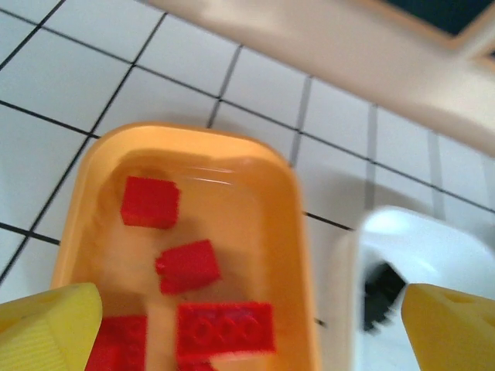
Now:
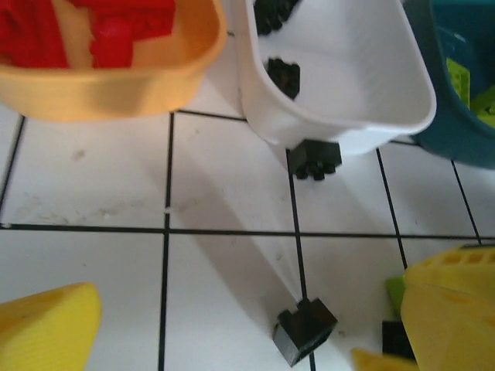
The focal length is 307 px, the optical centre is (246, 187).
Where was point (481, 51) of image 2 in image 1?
out of view
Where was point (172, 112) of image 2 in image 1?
out of view
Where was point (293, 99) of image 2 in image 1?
out of view
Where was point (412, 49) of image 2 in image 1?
out of view
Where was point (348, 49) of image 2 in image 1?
hidden
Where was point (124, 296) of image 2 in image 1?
out of view
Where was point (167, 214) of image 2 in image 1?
out of view
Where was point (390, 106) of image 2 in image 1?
out of view
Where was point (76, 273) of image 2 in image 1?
out of view
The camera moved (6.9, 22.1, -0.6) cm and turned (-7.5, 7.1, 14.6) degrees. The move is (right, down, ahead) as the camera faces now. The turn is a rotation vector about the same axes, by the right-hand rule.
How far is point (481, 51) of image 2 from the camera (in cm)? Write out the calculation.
Match in image 1: out of view, so can't triangulate
Depth by eye ≈ 41.3 cm
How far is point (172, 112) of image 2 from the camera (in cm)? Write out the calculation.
Match in image 1: out of view, so can't triangulate
Depth by eye ≈ 24.6 cm
